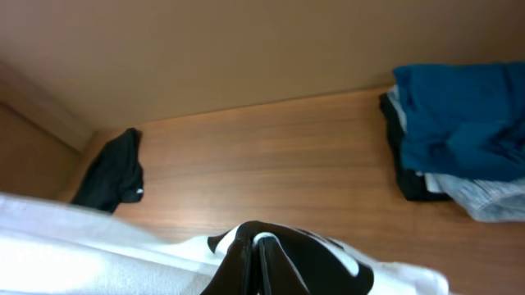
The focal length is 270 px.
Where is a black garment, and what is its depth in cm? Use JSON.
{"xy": [111, 184], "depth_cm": 81.5}
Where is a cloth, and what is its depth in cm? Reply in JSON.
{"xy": [462, 99], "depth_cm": 46.0}
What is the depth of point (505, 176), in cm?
39.7
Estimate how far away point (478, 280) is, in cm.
40.3
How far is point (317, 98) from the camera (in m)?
0.738
